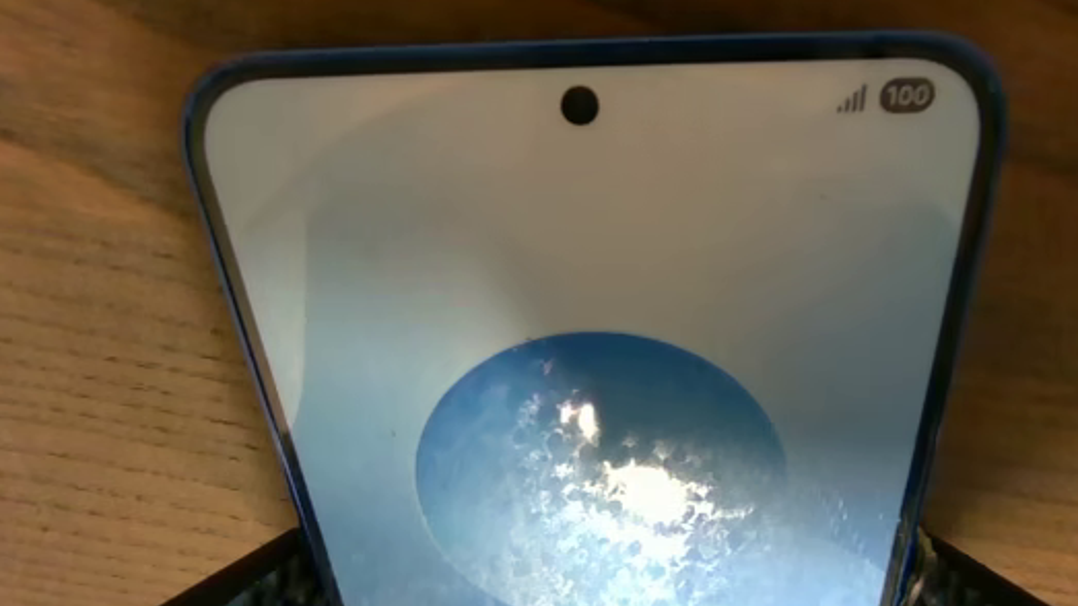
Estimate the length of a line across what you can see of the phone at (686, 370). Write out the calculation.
True size ≈ 7.6 cm
Edge pixels: (257, 380), (952, 365)
Size in the image = √((952 - 257)² + (380 - 365)²) = 695 px
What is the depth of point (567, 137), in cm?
6.2
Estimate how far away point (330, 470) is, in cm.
7.9
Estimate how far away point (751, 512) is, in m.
0.078
